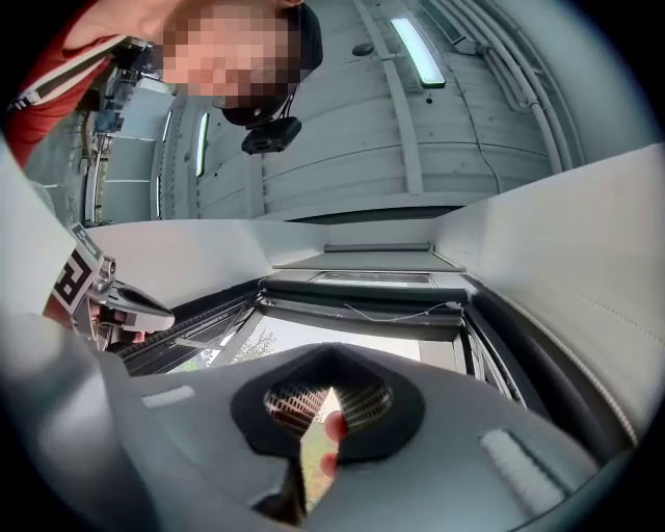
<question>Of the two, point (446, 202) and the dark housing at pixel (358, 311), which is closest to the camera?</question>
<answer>dark housing at pixel (358, 311)</answer>
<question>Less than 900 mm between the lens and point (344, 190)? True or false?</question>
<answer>false</answer>
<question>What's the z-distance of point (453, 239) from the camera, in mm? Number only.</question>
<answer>576</answer>
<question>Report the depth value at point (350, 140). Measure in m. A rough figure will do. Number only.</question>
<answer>1.31</answer>
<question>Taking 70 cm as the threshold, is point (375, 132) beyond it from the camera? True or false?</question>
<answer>true</answer>
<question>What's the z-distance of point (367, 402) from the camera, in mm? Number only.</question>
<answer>71</answer>
